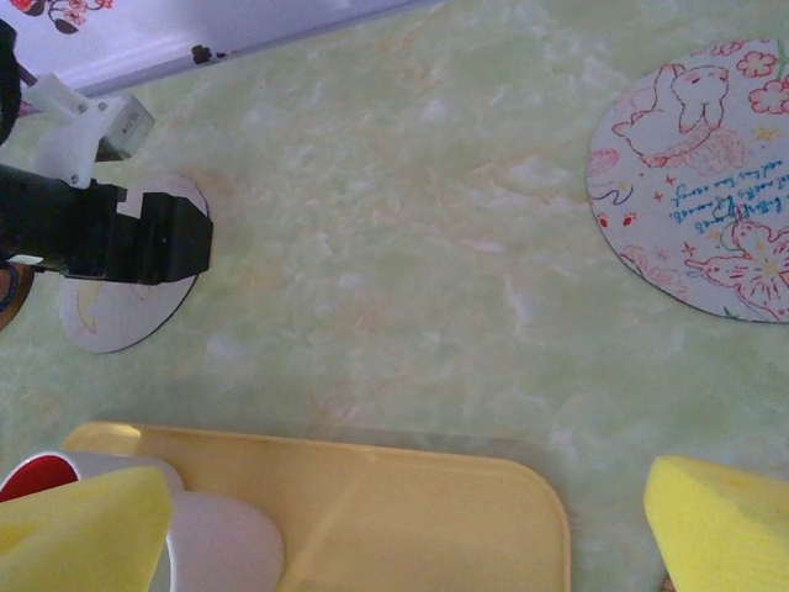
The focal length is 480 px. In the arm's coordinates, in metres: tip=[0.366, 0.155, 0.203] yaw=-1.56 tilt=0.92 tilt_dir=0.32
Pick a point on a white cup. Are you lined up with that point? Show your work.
White cup: pixel (223, 548)
Spot straight below the gripper: (539, 499)
Offset right in the image ≈ -0.143 m
Offset up in the image ≈ -0.020 m
Image right, in the arm's axes = (cos(yaw), sin(yaw)) = (cos(-1.56), sin(-1.56)) = (0.011, -1.000)
Image up, in the arm's axes = (-sin(yaw), cos(yaw)) = (1.000, 0.011)
Move = offset right × image right + offset up × image up = -0.143 × (0.011, -1.000) + (-0.020) × (1.000, 0.011) = (-0.022, 0.143) m
Target = tip + move = (0.366, 0.155) + (-0.022, 0.143) = (0.344, 0.298) m
Distance to move = √((-0.022)² + 0.143²) = 0.145 m
Lined up (within 0.02 m)? 0.145 ≥ 0.02, so no
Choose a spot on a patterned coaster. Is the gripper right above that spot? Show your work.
Patterned coaster: pixel (688, 172)
Spot straight below the gripper: (539, 499)
Offset right in the image ≈ 0.110 m
Offset up in the image ≈ 0.175 m
Image right, in the arm's axes = (cos(yaw), sin(yaw)) = (cos(-1.56), sin(-1.56)) = (0.011, -1.000)
Image up, in the arm's axes = (-sin(yaw), cos(yaw)) = (1.000, 0.011)
Move = offset right × image right + offset up × image up = 0.110 × (0.011, -1.000) + 0.175 × (1.000, 0.011) = (0.176, -0.108) m
Target = tip + move = (0.366, 0.155) + (0.176, -0.108) = (0.542, 0.047) m
Distance to move = √(0.176² + (-0.108)²) = 0.206 m
Lined up (within 0.02 m)? 0.206 ≥ 0.02, so no
